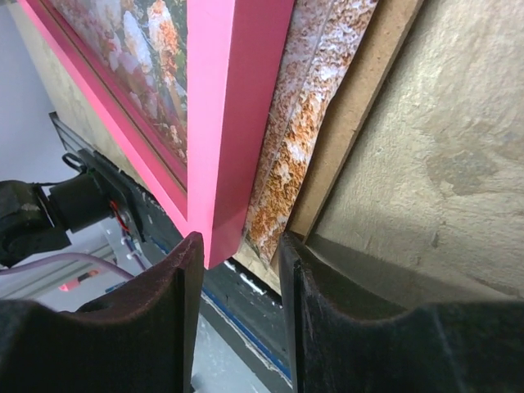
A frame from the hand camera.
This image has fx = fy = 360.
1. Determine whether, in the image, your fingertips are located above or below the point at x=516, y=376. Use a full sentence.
In the image, the fingertips are above the point at x=516, y=376.
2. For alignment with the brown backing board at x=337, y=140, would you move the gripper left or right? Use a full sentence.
Aligning the TCP with the brown backing board requires a shift to the right.
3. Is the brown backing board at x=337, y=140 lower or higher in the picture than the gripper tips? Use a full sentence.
In the picture, the brown backing board at x=337, y=140 appears higher than the gripper tips.
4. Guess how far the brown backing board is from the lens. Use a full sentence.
In this image, the depth of the brown backing board is roughly 10.4 cm.
